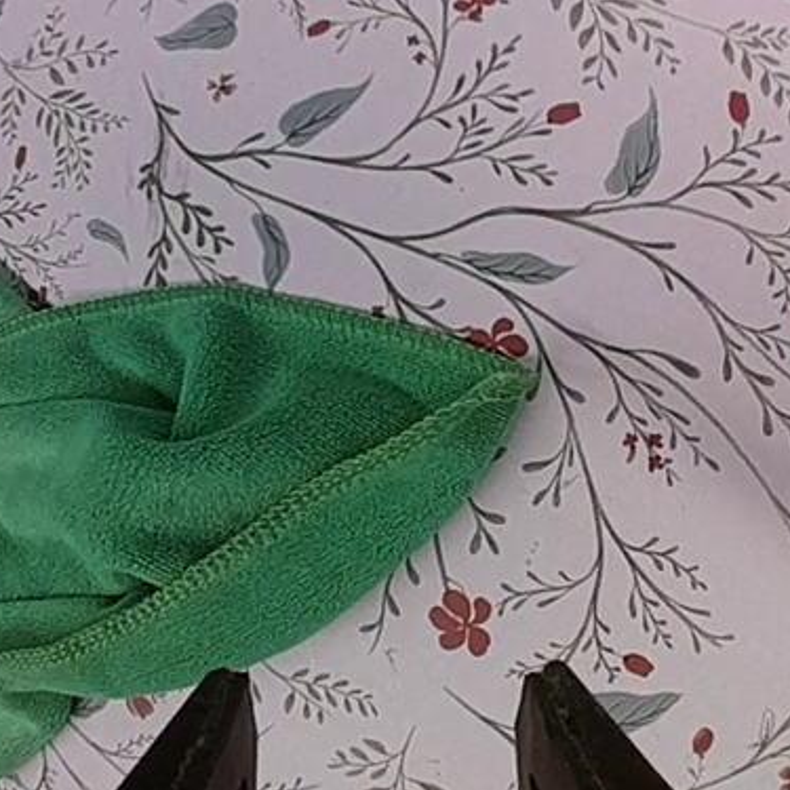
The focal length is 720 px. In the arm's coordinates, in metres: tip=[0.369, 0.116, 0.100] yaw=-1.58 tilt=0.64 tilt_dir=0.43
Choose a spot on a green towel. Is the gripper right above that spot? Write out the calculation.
Green towel: pixel (127, 494)
Spot straight below the gripper: (491, 569)
Gap right in the image ≈ -0.095 m
Gap up in the image ≈ 0.021 m
Image right, in the arm's axes = (cos(yaw), sin(yaw)) = (cos(-1.58), sin(-1.58)) = (-0.009, -1.000)
Image up, in the arm's axes = (-sin(yaw), cos(yaw)) = (1.000, -0.009)
Move = gap right × image right + gap up × image up = -0.095 × (-0.009, -1.000) + 0.021 × (1.000, -0.009) = (0.022, 0.095) m
Target = tip + move = (0.369, 0.116) + (0.022, 0.095) = (0.391, 0.211) m
Distance to move = √(0.022² + 0.095²) = 0.098 m
Lined up (within 0.02 m)? 0.098 ≥ 0.02, so no
